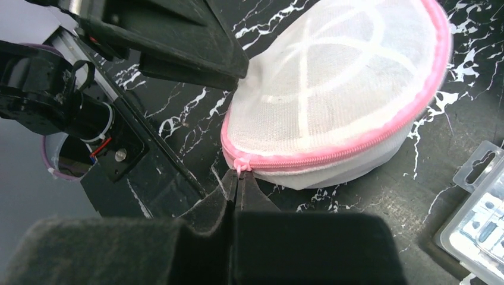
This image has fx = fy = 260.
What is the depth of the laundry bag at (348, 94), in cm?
13.5
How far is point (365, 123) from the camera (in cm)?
12.1
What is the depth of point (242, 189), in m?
0.108
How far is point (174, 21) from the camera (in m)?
0.139
